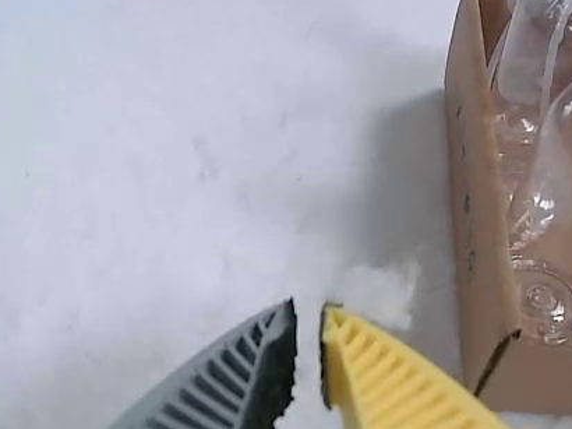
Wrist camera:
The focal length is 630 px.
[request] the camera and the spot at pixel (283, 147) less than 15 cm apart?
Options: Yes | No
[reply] No
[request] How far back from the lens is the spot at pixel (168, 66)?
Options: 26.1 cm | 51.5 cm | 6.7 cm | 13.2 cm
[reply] 26.1 cm
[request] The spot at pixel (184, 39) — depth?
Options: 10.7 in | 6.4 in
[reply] 10.7 in
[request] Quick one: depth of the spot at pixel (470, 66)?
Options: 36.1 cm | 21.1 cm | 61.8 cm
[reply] 21.1 cm
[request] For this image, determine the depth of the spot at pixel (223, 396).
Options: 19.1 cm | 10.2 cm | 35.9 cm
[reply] 10.2 cm
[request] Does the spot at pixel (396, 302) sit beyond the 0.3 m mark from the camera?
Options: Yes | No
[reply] No
